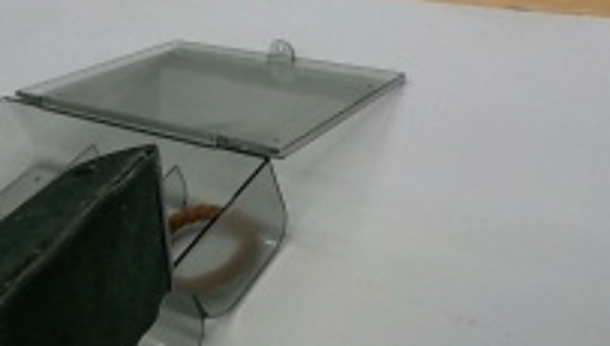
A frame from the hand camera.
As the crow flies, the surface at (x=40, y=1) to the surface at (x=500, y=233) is 483 mm.
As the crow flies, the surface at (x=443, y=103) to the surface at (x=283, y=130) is 89 mm.
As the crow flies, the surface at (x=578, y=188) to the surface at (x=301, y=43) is 220 mm.
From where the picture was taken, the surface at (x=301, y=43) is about 438 mm away.
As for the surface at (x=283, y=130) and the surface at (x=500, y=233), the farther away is the surface at (x=283, y=130).
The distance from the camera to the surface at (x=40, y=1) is 600 mm.
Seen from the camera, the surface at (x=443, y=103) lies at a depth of 354 mm.
